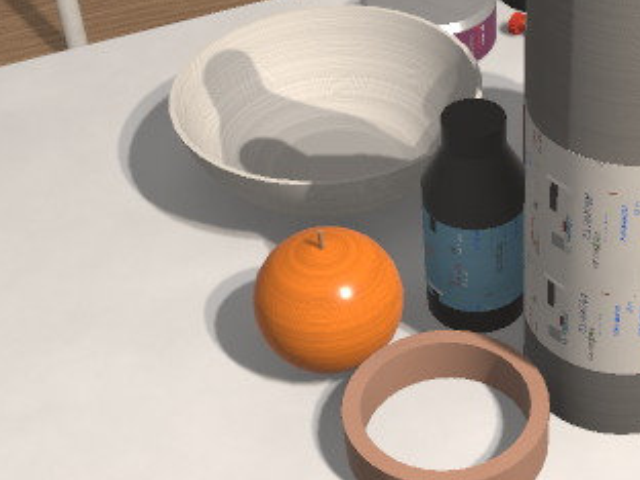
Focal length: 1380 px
Prompt: distance from the spot at pixel [440, 341] to the spot at pixel [411, 136] (inches)? Return JSON.
Response: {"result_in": 7.2}

Prompt: Is the spot at pixel [353, 17] farther from the camera than the spot at pixel [483, 189]? Return JSON.
Response: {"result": true}

Prompt: Checking: how far is the spot at pixel [351, 140] from my camera right now (inches)? Return JSON.
Response: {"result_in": 31.3}

Prompt: Which of these is closer to the viewer: the spot at pixel [558, 208] or the spot at pixel [411, 136]? Return JSON.
Response: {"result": "spot at pixel [558, 208]"}

Prompt: I'd like the distance from the camera to the spot at pixel [440, 341]. Measure in inches. Return JSON.
Response: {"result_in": 25.1}

Prompt: what is distance of the spot at pixel [554, 111] to the camera
Measure in inches. Return JSON.
Response: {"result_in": 20.5}

Prompt: Can you estimate how far the spot at pixel [483, 189] is from the spot at pixel [351, 140] (inches)? Return JSON.
Response: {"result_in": 7.3}

